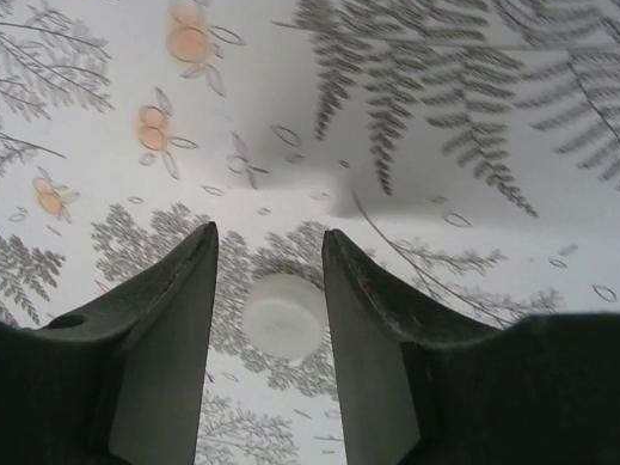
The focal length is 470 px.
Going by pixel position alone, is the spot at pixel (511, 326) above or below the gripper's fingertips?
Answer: below
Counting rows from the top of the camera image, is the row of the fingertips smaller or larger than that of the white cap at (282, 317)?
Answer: smaller
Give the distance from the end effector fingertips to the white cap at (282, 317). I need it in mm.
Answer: 50 millimeters
